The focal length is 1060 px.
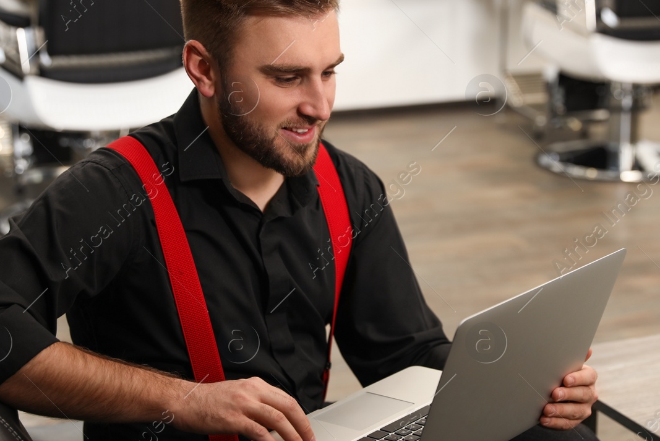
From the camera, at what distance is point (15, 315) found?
4.02ft

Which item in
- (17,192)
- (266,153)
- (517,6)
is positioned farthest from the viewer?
(517,6)

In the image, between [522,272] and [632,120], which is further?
[632,120]

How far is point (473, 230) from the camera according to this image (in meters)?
3.86

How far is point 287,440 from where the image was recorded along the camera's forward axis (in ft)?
4.15

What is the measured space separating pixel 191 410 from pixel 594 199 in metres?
3.18

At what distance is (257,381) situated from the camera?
1286 mm

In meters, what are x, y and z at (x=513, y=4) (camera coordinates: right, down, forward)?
(0.97, -1.14, 5.60)

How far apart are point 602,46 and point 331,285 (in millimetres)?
3008

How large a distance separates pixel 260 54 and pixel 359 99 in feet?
13.4

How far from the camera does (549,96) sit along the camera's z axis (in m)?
5.05

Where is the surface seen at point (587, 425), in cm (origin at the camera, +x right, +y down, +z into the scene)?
(43, 34, 177)

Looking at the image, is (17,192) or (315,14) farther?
(17,192)

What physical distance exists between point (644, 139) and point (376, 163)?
4.43 ft

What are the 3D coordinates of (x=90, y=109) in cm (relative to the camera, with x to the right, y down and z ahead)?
(-80, -37, 357)

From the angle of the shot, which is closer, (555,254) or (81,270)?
(81,270)

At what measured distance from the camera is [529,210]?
407cm

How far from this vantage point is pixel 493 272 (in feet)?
11.3

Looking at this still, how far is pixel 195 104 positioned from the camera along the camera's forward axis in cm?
151

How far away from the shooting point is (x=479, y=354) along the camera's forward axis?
1.14 meters

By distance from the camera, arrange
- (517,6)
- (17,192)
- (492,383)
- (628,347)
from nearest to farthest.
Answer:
(492,383), (628,347), (17,192), (517,6)

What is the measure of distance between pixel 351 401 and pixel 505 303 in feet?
1.30

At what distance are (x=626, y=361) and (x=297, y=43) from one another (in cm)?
83
